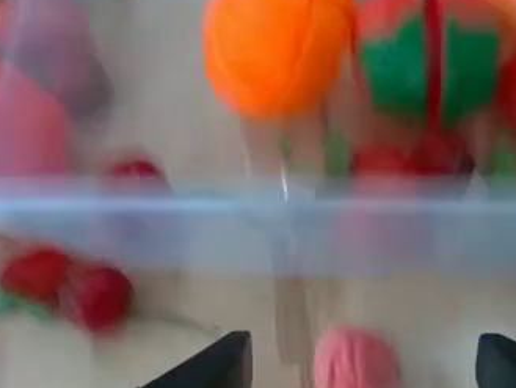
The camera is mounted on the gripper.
Turned upside down by a half turn, would the image show the red strawberry at pixel (98, 305) in its left half?
[1] yes [2] no
2
The red strawberry at pixel (98, 305) is not as close as the orange ball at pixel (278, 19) to which side edge of the photo, right or left?
[1] left [2] right
2
